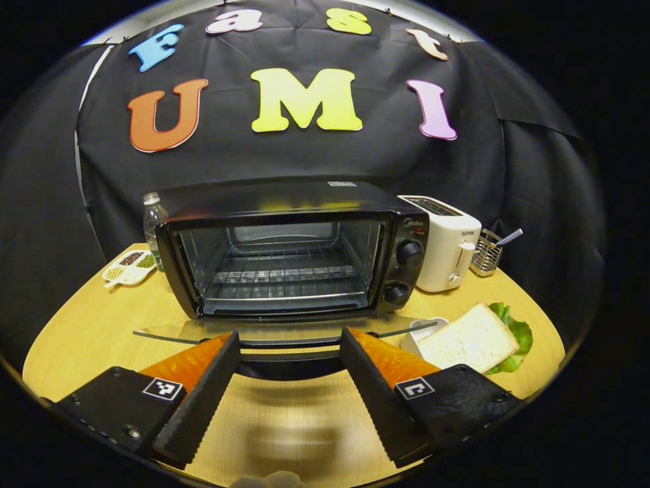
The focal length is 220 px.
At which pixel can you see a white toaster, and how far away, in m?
(447, 247), 0.322 m

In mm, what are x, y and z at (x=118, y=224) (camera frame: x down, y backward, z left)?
(-90, -515, 743)

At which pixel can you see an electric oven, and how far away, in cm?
[295,261], 39.8 cm

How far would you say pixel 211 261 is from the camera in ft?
1.036

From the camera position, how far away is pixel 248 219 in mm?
210

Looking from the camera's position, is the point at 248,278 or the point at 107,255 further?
the point at 107,255

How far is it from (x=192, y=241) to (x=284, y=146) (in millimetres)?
457

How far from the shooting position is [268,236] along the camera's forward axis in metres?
0.445

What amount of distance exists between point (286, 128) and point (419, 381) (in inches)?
26.69

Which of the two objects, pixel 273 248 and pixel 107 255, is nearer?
pixel 273 248

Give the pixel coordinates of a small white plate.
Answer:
(427, 327)

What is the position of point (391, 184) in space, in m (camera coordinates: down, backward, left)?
(-0.219, -0.659, -0.220)

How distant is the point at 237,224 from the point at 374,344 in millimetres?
179

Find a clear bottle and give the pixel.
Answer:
(152, 227)

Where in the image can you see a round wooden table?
(85, 339)

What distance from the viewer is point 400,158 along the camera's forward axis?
0.630m

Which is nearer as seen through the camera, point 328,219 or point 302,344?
point 302,344

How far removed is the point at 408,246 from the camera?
9.73 inches

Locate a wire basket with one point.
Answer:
(488,254)

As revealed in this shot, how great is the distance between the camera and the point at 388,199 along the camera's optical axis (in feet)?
0.933

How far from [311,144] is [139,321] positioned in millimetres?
661

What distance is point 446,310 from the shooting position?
331 millimetres

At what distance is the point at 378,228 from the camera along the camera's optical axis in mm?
253
